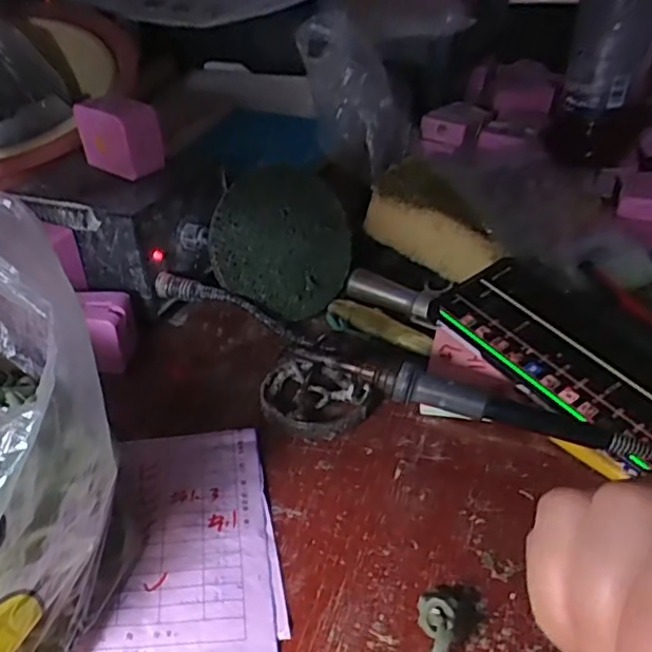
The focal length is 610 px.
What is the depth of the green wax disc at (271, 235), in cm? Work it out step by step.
Edge pixels: (285, 166), (286, 321)
Actual size ~ 11.2 cm
Apparent size = sqrt((286 - 285)**2 + (321 - 166)**2) = 155 px
Depth = focal length * actual size / apparent size = 610 * 11.2 / 155 = 44.1 cm
